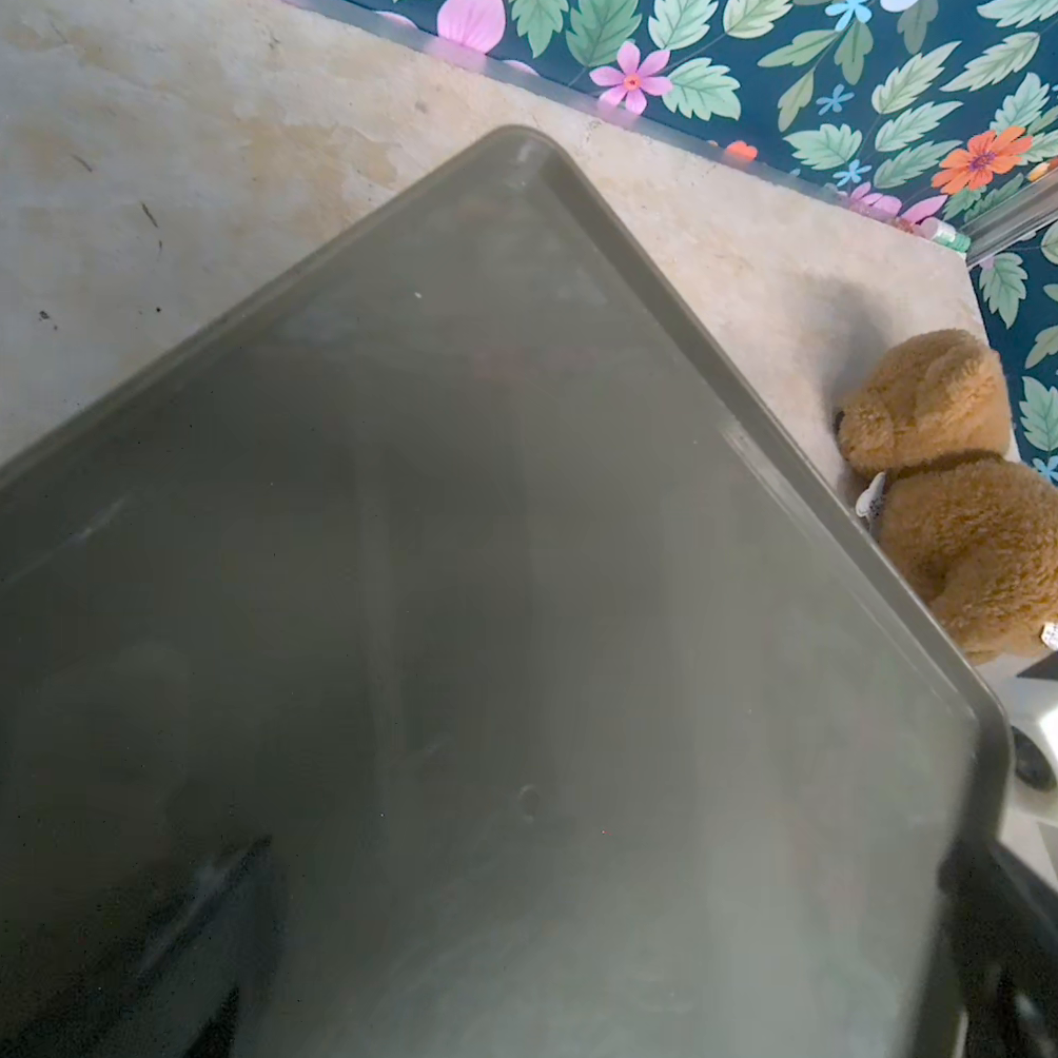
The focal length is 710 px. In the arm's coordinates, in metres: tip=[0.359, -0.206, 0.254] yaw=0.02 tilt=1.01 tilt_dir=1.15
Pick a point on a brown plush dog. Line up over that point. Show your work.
Brown plush dog: pixel (993, 545)
Going straight down, the gripper lands at: (529, 862)
Error right in the image: about 0.377 m
Error up in the image: about 0.146 m
Image right, in the arm's axes = (cos(yaw), sin(yaw)) = (cos(0.02), sin(0.02)) = (1.000, 0.020)
Image up, in the arm's axes = (-sin(yaw), cos(yaw)) = (-0.020, 1.000)
Move = error right * image right + error up * image up = 0.377 * (1.000, 0.020) + 0.146 * (-0.020, 1.000) = (0.374, 0.154) m
Target = tip + move = (0.359, -0.206) + (0.374, 0.154) = (0.733, -0.052) m
Length of the move = sqrt(0.374^2 + 0.154^2) = 0.404 m
Lined up before the move (within 0.02 m)? 0.404 >= 0.02, so no
